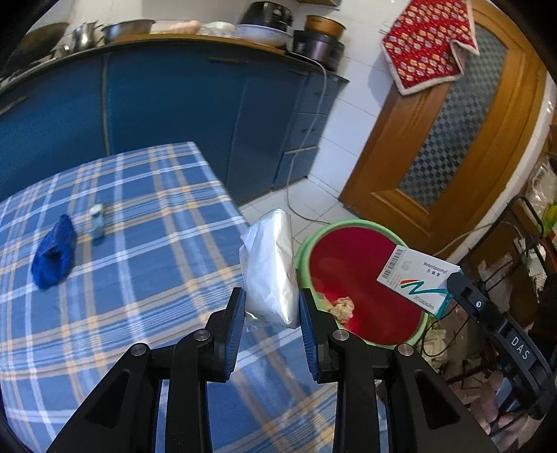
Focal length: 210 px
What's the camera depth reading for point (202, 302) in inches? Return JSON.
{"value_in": 7.5}
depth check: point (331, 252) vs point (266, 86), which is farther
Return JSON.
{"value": "point (266, 86)"}
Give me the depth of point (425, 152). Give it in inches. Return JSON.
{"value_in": 35.5}
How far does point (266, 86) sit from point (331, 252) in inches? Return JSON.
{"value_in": 26.8}
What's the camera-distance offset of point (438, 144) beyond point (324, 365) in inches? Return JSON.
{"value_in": 30.2}
